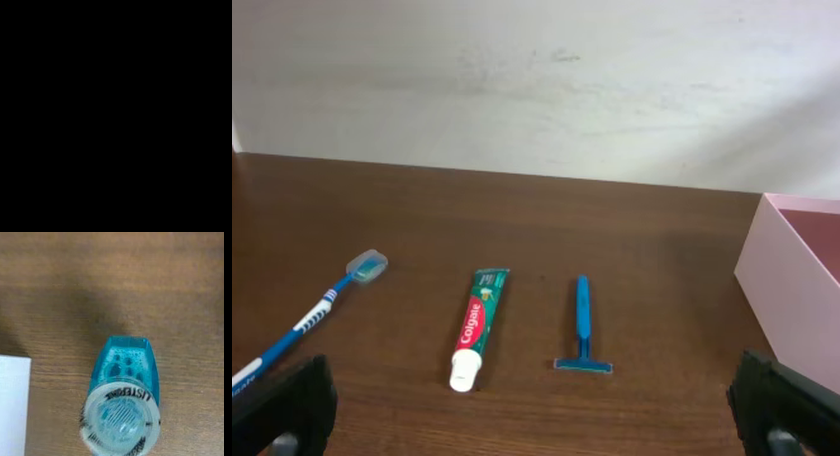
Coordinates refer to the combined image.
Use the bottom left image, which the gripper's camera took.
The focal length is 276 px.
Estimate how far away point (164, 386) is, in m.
0.27
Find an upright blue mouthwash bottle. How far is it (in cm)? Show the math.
Position in the image: (120, 413)
Edge pixels: (85, 400), (158, 407)
Apparent size = sqrt((158 - 85)^2 + (407 - 400)^2) = 73 px
Real size ≈ 2.8 cm
Distance from the camera = focal length * real size / apparent size = 276 * 2.8 / 73 = 10.6 cm
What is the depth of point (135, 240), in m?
0.27
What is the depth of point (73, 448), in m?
0.29
